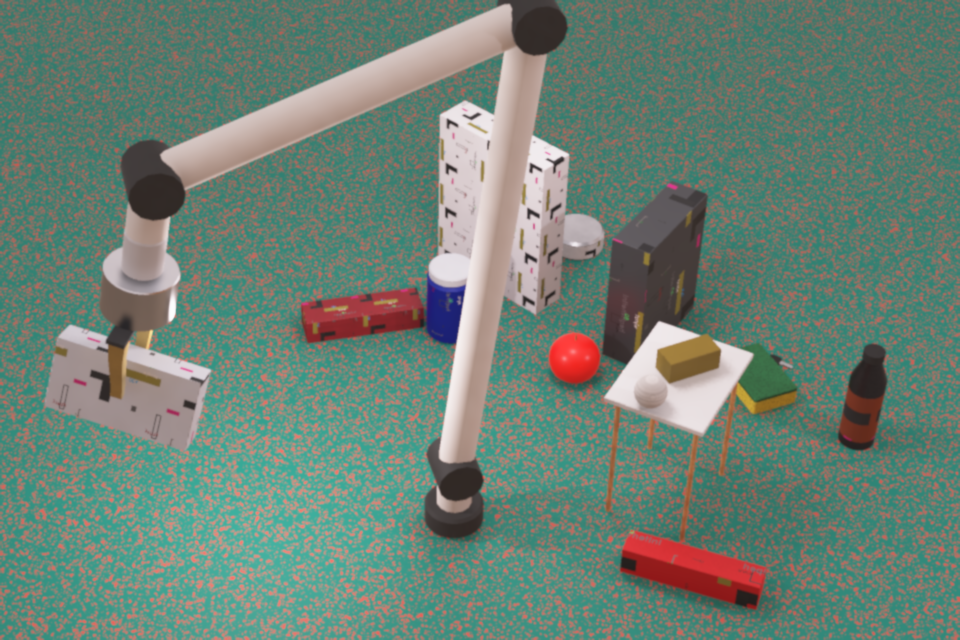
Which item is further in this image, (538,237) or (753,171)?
(753,171)

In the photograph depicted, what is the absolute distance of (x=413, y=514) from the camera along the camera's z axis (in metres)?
2.40

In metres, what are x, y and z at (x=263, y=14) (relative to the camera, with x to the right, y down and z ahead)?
(-0.412, -0.581, 3.410)

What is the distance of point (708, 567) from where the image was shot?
228.4 cm

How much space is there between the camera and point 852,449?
2.52 metres

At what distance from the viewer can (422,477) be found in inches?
96.73

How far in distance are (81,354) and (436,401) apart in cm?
64.7

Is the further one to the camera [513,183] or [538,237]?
[538,237]

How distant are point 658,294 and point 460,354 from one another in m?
0.49

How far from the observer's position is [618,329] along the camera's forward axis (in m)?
2.62

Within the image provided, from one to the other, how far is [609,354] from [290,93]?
88.3 cm

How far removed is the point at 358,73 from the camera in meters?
1.91

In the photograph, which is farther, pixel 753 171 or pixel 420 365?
pixel 753 171

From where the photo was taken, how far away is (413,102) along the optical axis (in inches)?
125.43

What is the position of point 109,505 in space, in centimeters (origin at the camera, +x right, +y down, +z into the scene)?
(-49.6, 24.8, 240.1)

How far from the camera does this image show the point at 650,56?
3.33m

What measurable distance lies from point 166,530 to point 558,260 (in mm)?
732
